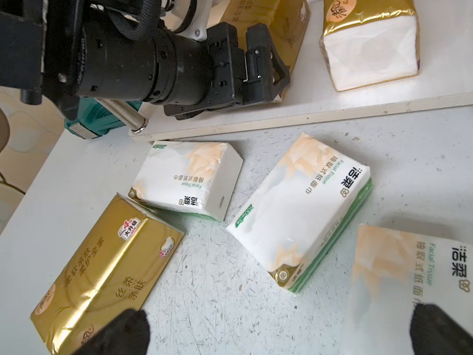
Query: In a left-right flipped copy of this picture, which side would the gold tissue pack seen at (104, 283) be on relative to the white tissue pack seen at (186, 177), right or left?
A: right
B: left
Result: A
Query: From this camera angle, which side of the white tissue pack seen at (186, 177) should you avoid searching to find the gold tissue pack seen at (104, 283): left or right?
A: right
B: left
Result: A
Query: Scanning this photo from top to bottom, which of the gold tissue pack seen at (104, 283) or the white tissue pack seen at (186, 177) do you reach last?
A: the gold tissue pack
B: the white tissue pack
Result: A
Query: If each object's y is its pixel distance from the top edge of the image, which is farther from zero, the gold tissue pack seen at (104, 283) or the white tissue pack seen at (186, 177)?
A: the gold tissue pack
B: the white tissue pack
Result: A
